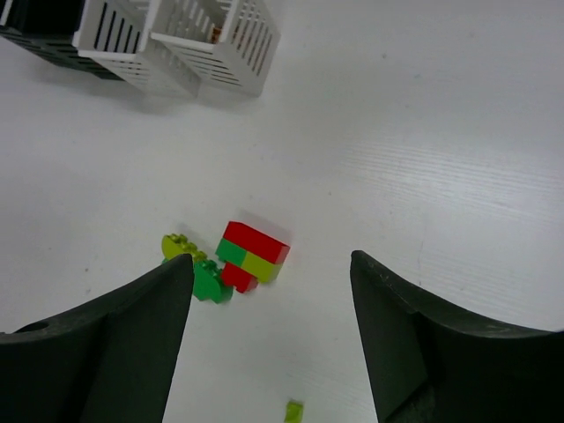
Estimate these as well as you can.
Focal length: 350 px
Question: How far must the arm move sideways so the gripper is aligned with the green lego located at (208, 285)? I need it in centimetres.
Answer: left 7.2

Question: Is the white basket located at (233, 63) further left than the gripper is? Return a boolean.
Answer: True

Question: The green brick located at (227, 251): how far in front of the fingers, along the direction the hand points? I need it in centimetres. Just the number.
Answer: 12.0

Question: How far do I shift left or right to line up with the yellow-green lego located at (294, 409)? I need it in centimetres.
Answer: right 1.6

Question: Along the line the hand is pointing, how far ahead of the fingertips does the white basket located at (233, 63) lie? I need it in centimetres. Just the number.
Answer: 24.1

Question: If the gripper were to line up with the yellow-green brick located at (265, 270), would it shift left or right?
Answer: left

